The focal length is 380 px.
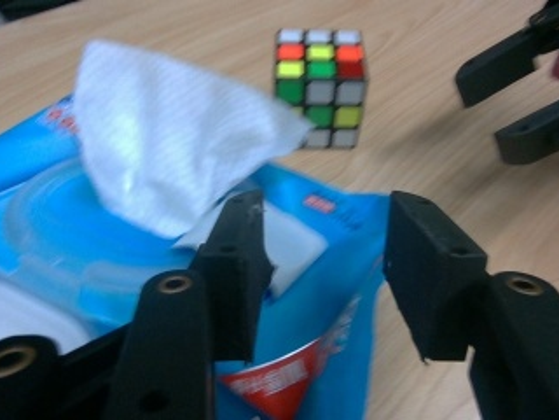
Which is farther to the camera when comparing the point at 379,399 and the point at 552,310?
the point at 379,399

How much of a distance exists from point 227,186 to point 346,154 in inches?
3.83

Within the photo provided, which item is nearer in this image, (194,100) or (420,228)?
(420,228)

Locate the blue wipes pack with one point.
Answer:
[35,217]

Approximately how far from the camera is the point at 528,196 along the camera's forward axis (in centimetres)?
23.7

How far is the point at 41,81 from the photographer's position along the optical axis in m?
0.313

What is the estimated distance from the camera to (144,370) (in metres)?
0.052

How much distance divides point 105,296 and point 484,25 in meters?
0.407

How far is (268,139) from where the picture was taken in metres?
0.196

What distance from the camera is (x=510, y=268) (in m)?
0.207

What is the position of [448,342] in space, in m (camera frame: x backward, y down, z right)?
(-0.078, 0.028, 0.035)

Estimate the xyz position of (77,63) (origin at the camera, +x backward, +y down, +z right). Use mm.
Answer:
(-329, -126, -174)

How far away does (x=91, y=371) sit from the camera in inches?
2.55

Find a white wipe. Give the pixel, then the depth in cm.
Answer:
[166,132], 20.0 cm

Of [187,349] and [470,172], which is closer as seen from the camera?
[187,349]

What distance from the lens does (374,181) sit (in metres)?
0.246

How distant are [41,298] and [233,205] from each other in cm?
14.7

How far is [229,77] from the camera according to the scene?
31.4 centimetres

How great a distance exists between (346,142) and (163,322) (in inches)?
8.53
